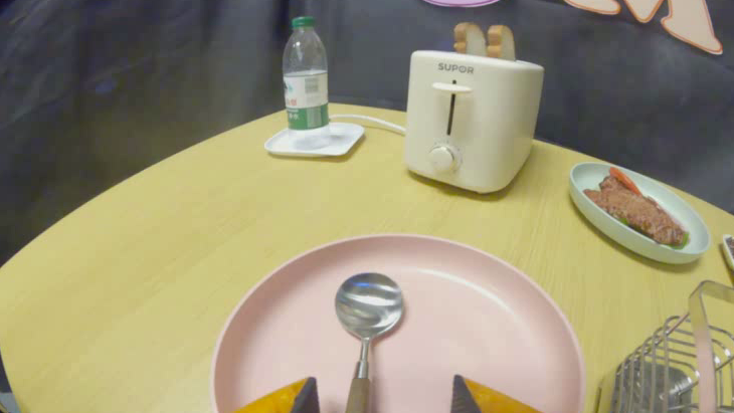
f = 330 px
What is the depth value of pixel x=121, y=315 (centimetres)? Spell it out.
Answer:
Twenty-one centimetres.
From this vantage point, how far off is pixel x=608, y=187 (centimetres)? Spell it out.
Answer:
Thirty-four centimetres.
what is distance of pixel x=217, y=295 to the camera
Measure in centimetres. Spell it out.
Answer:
Twenty-three centimetres.
